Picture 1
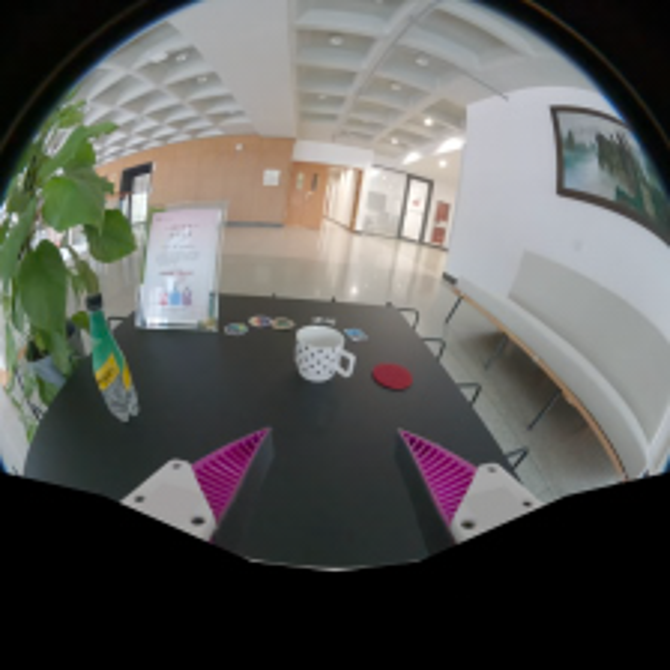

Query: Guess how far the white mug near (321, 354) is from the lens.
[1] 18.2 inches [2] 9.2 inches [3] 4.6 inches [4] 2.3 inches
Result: 1
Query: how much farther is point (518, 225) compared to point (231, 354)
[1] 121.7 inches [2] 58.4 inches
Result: 2
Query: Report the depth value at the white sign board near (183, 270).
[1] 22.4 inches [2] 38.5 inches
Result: 1
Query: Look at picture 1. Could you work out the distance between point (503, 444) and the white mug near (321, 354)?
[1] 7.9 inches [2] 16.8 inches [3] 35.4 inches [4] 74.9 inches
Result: 3
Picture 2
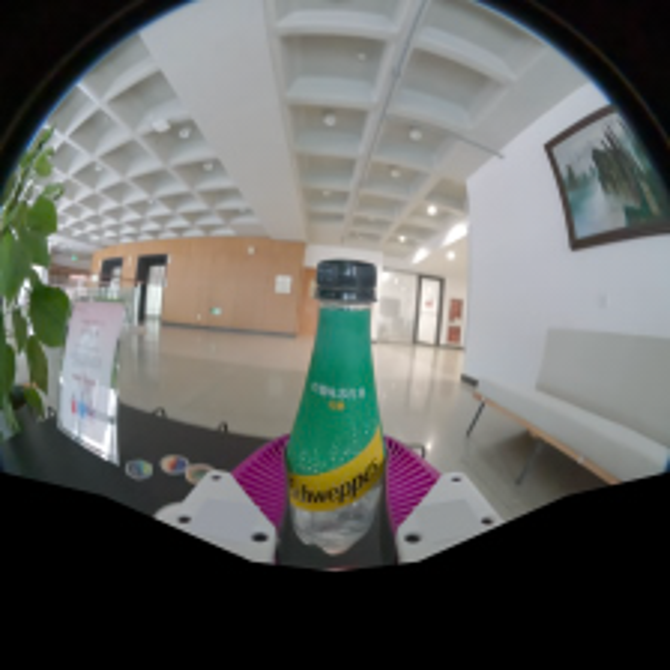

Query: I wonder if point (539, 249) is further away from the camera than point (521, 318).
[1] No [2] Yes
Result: 1
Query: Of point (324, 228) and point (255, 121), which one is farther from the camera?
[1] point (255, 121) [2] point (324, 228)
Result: 2
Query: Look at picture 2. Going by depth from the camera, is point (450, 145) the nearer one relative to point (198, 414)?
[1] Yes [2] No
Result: 2
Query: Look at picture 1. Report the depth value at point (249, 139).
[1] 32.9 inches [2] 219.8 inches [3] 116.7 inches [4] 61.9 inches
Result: 2
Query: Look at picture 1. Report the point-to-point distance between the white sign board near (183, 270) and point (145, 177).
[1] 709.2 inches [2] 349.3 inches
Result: 2
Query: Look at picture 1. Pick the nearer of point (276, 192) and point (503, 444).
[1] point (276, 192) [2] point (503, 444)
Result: 2
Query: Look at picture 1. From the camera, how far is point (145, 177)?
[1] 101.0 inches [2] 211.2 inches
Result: 2
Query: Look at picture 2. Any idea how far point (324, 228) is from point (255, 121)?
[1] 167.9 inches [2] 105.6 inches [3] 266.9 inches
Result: 1
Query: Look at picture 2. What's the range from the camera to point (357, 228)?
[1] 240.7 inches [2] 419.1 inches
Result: 1
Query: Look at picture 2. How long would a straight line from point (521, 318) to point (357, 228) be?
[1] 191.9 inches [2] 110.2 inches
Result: 1
